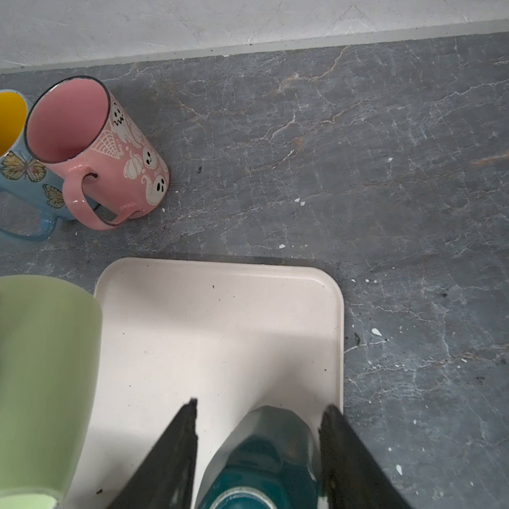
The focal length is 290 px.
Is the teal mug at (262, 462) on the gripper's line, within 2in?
nope
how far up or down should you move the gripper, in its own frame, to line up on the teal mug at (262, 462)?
Shift 8.9cm down.
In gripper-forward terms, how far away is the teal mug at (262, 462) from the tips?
3.7cm more.
